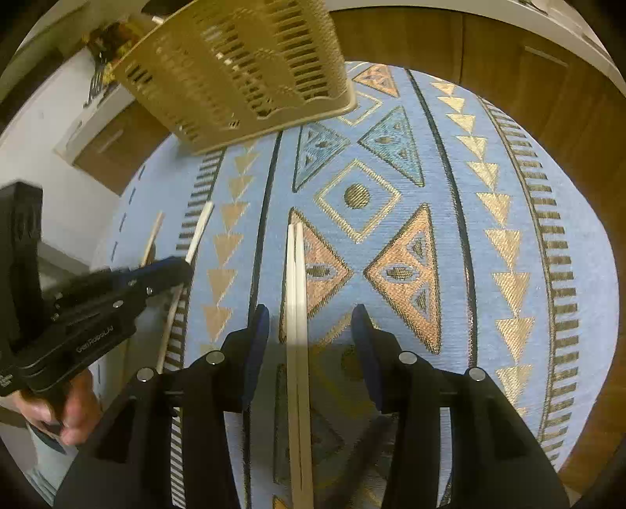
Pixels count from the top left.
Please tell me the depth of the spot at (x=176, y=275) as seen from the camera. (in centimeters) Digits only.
15.8
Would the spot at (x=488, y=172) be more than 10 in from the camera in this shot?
No.
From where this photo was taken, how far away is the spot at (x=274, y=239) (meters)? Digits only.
0.162
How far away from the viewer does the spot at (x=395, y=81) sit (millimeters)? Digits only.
184
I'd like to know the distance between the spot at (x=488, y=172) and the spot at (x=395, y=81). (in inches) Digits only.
5.3
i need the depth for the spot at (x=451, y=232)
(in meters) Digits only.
0.126
